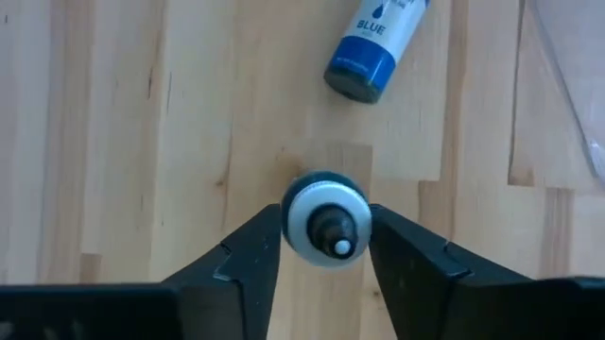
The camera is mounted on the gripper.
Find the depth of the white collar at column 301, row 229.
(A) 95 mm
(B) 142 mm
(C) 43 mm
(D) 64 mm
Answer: (A)
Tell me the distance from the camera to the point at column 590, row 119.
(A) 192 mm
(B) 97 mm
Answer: (A)
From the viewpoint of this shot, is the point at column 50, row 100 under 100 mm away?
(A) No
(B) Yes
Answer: (A)
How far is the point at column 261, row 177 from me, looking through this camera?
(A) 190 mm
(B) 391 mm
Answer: (A)
